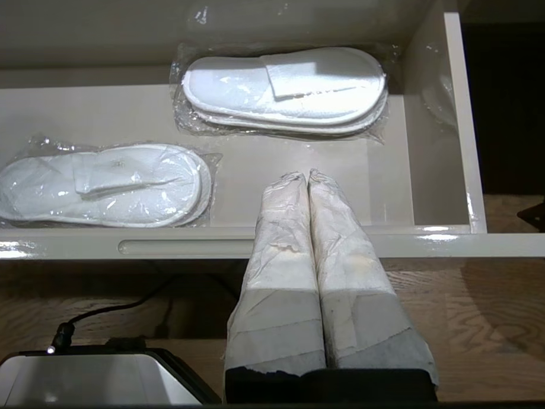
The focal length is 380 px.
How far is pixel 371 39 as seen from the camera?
513mm

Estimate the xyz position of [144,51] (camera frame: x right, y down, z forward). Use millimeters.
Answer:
(-179, -215, 541)

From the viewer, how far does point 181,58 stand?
0.532 metres

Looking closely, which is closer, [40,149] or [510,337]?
[40,149]

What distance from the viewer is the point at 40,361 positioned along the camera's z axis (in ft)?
2.005

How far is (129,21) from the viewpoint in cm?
47.7

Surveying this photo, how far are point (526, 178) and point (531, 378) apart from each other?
43.6 cm

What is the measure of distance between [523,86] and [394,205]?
0.699 metres

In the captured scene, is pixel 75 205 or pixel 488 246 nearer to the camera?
pixel 488 246

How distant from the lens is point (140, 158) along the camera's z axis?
0.506m

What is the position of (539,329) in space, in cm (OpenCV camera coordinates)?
(57.3, 26.7, 81.2)

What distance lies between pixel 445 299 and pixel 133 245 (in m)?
0.743

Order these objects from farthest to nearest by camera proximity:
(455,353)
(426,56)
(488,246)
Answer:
(455,353), (426,56), (488,246)

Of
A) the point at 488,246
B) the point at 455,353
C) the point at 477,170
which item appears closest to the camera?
the point at 488,246

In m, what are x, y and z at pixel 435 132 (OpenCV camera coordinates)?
(0.182, -0.080, 0.429)

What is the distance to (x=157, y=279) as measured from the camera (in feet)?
2.934

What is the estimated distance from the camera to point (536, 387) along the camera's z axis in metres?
0.788

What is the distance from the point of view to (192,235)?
11.86 inches

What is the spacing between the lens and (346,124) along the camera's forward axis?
0.511 metres

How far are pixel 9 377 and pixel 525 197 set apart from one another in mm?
1078

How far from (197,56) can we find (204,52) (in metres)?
0.010

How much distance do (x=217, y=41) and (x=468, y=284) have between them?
0.717 meters
